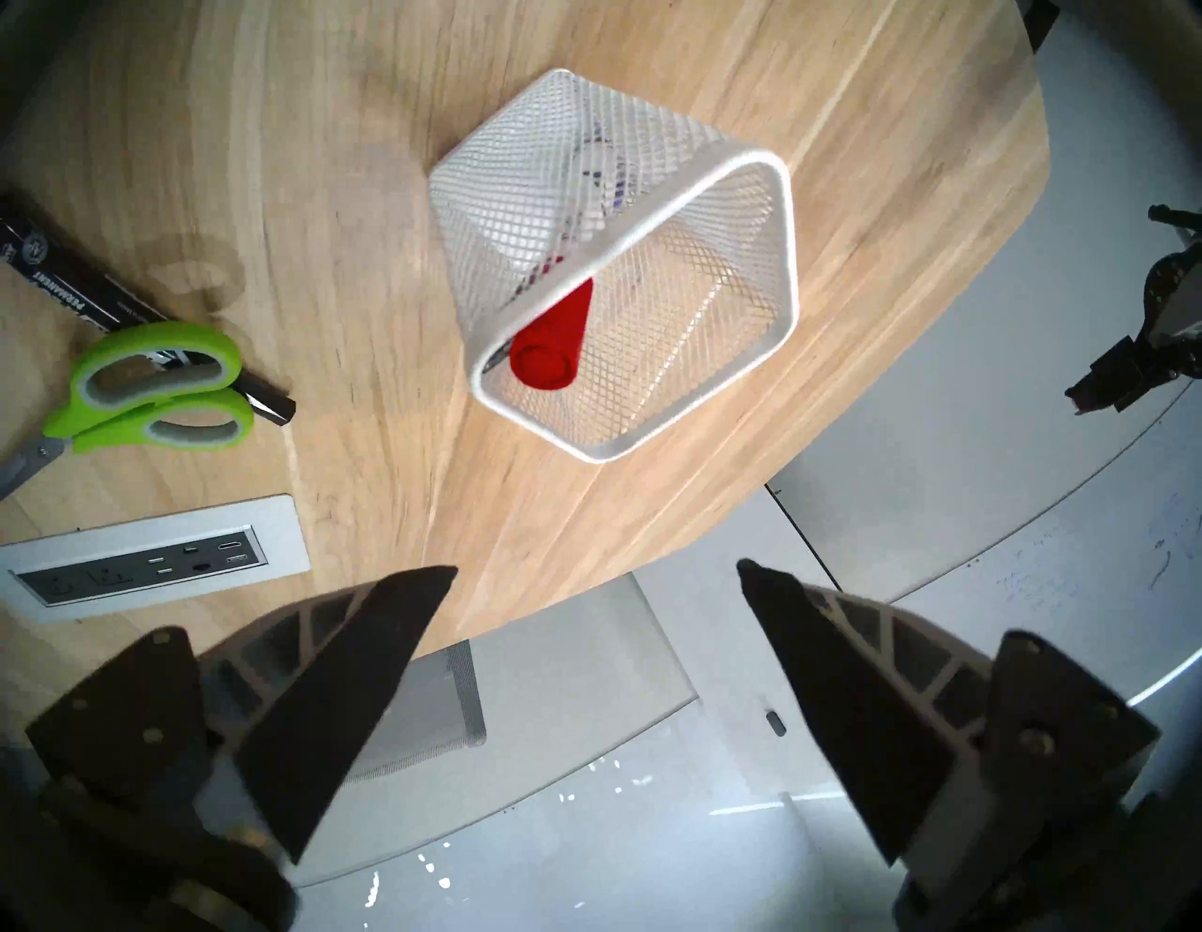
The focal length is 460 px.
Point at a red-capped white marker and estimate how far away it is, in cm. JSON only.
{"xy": [550, 345], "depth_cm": 10.6}
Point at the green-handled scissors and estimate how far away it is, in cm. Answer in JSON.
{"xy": [157, 391], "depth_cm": 15.1}
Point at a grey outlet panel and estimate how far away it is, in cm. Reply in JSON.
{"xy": [150, 563], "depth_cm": 25.6}
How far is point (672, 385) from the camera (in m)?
0.188
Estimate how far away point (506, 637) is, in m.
2.447
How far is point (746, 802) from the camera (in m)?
2.359
